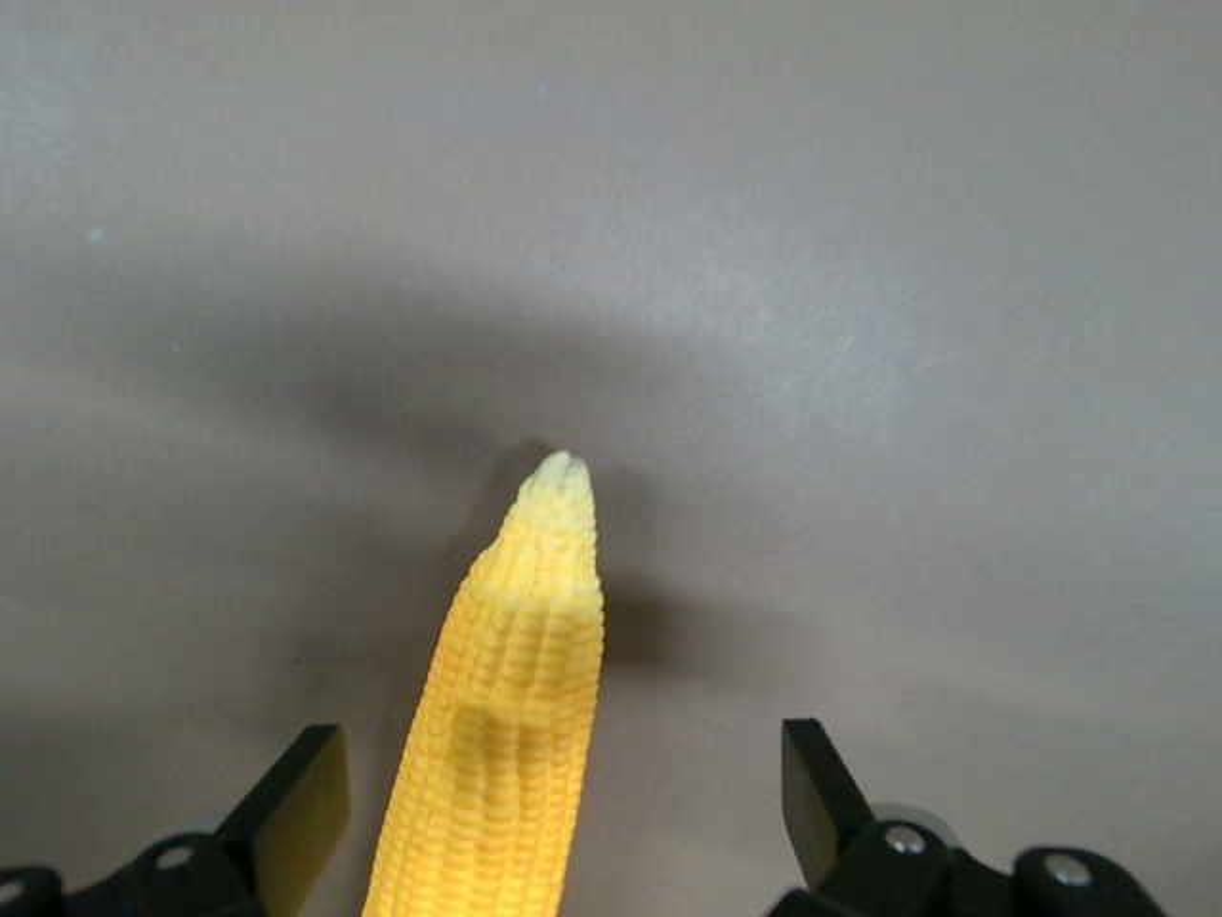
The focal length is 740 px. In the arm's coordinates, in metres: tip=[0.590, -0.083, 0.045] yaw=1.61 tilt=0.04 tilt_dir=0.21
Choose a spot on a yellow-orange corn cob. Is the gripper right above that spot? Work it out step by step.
Yellow-orange corn cob: at (482, 816)
Going straight down, the gripper lands at: (568, 717)
Offset right in the picture ≈ -0.020 m
Offset up in the picture ≈ -0.022 m
Picture right, in the arm's axes = (cos(yaw), sin(yaw)) = (cos(1.61), sin(1.61)) = (-0.039, 0.999)
Picture up, in the arm's axes = (-sin(yaw), cos(yaw)) = (-0.999, -0.039)
Move = offset right * picture right + offset up * picture up = -0.020 * (-0.039, 0.999) + (-0.022) * (-0.999, -0.039) = (0.023, -0.019) m
Goal = tip + move = (0.590, -0.083) + (0.023, -0.019) = (0.613, -0.102) m
Length of the move = sqrt(0.023^2 + (-0.019)^2) = 0.030 m
Lined up (within 0.02 m)? 0.030 >= 0.02, so no
